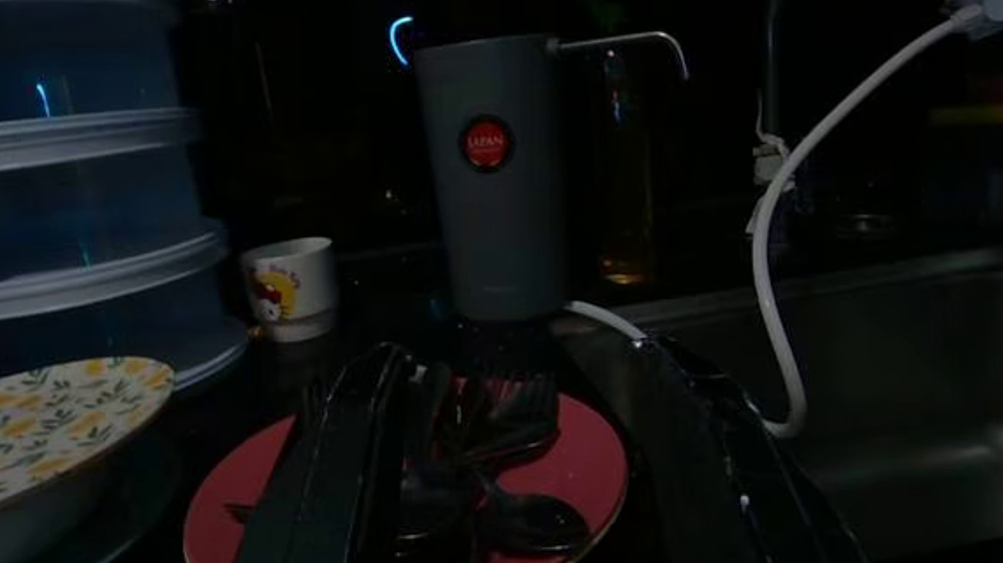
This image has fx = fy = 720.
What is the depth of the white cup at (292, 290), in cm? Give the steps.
Actual span ≈ 7.8 cm
Endpoints: (248, 297), (335, 284)
Span in the image = √((335 - 248)² + (297 - 284)²) = 88 px
Depth = focal length · actual span / span in the image = 720 · 7.8 / 88 = 63.8 cm
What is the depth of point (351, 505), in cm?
7.3
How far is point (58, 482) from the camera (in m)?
0.316
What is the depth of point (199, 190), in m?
0.681
